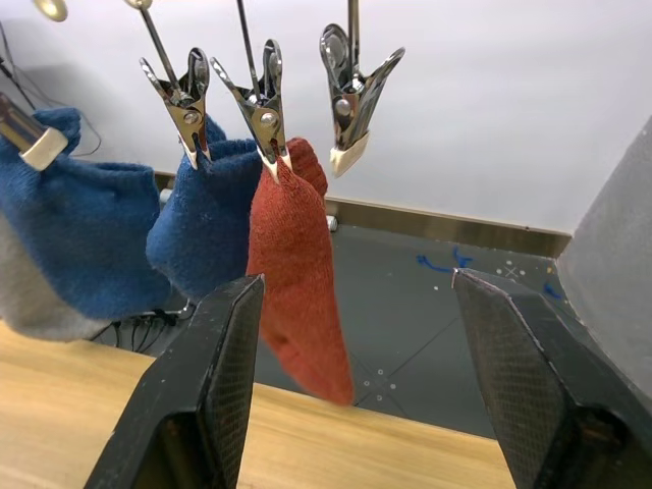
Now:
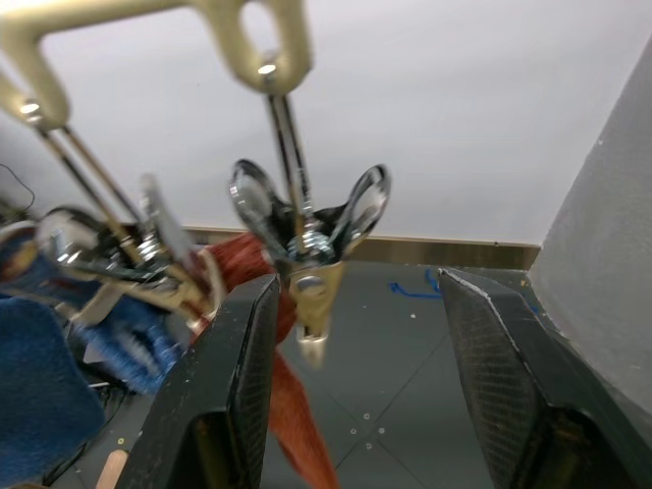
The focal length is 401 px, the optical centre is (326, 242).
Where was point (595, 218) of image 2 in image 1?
[629, 209]
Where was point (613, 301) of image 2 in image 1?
[636, 291]
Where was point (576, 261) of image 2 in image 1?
[604, 251]
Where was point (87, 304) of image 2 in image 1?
moved
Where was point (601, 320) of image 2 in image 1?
[621, 309]
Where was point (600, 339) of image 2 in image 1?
[618, 328]
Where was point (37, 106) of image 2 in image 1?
moved
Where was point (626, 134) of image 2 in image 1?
out of view
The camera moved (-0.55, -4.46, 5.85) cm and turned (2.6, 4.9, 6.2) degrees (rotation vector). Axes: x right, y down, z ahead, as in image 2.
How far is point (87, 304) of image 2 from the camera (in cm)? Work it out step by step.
Same point in image 1: it moved, so can't triangulate
Estimated depth ≈ 25.9 cm
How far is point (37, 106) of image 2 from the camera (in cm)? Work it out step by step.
Same point in image 1: it moved, so can't triangulate
Estimated depth ≈ 13.4 cm
